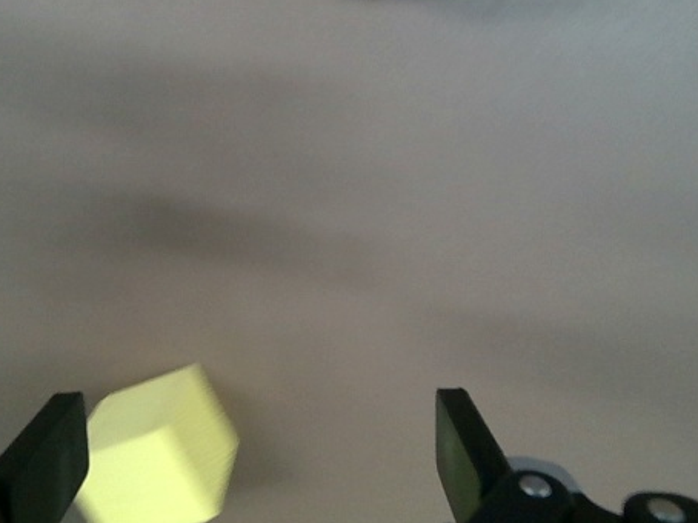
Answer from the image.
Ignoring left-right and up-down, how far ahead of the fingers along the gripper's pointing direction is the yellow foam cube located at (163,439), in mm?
Approximately 125 mm.
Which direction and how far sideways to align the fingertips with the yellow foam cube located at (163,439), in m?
0.06 m to the left.
